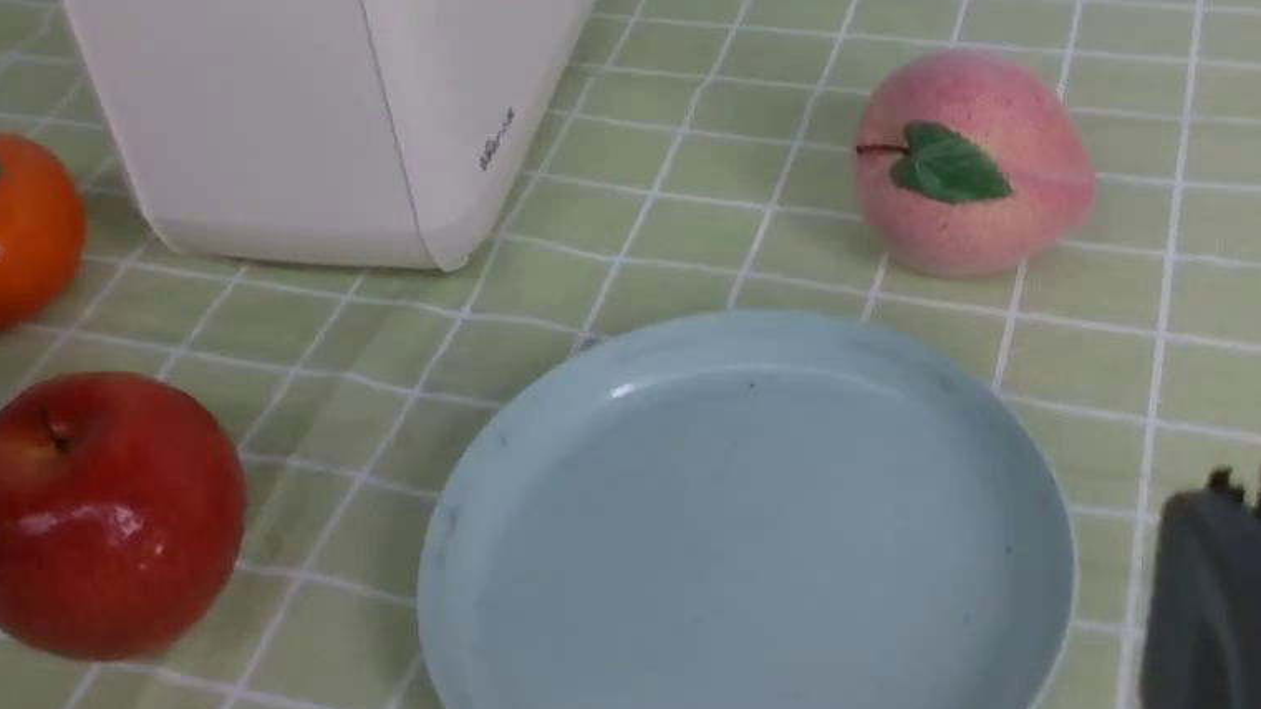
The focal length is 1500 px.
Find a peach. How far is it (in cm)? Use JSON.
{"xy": [973, 173], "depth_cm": 47.9}
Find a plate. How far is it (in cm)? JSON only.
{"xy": [744, 570], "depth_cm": 44.4}
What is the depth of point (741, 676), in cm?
41.7
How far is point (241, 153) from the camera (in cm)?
51.7
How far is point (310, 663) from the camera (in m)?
0.442
